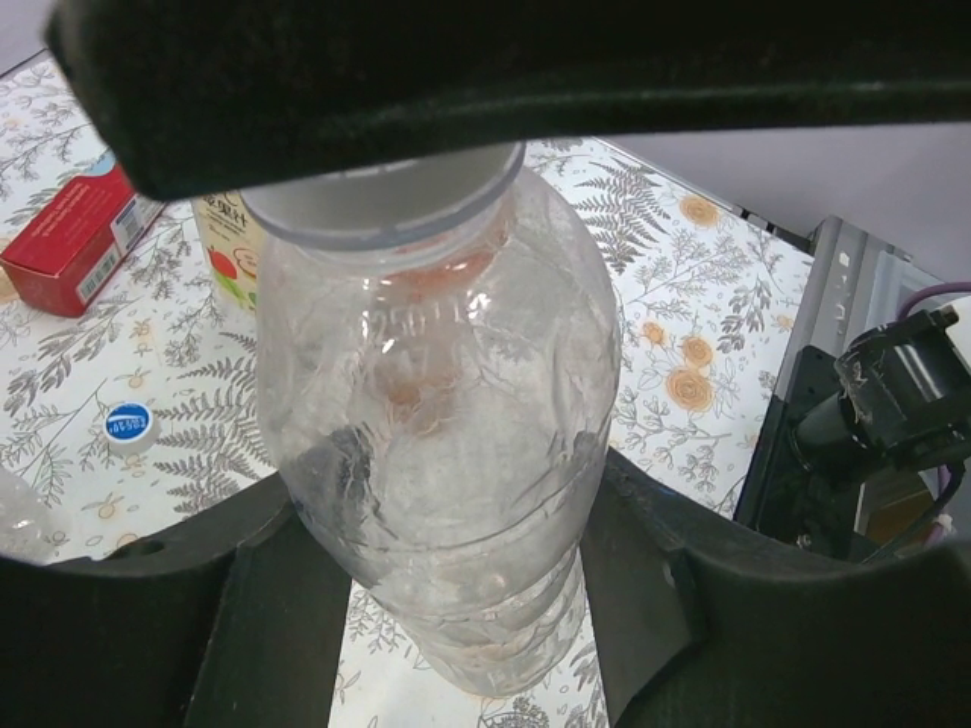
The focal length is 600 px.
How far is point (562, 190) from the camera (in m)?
0.571
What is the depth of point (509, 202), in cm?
7.6
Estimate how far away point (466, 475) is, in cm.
8.1
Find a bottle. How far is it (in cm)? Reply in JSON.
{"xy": [440, 340], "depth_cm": 7.6}
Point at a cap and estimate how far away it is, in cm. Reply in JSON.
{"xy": [132, 428], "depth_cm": 36.3}
